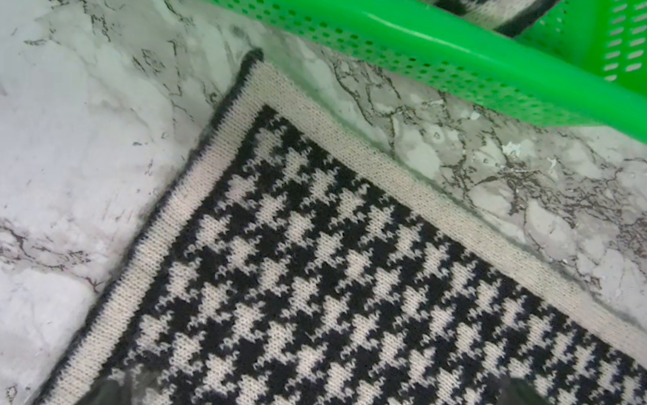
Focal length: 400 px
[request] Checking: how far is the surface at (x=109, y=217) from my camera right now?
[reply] 18.9 centimeters
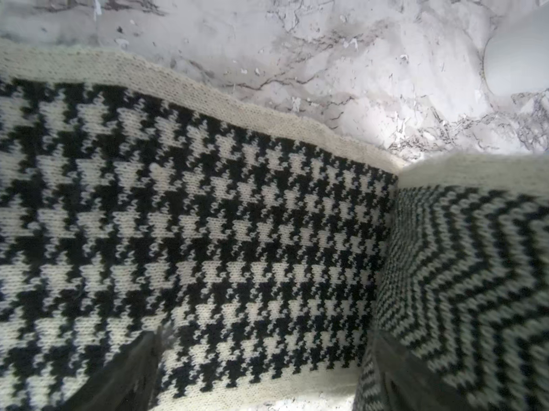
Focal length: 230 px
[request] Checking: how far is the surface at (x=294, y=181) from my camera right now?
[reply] 17.6 centimeters
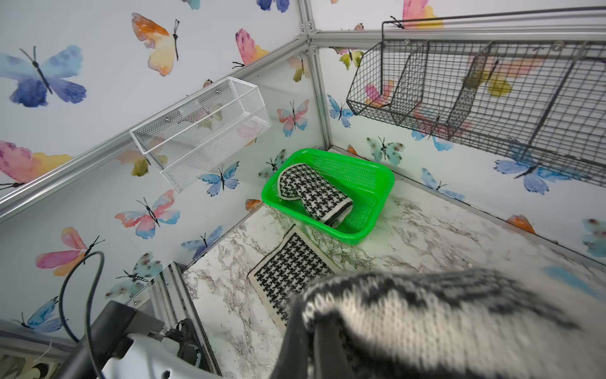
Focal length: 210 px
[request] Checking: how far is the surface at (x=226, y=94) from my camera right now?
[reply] 56.4 centimeters
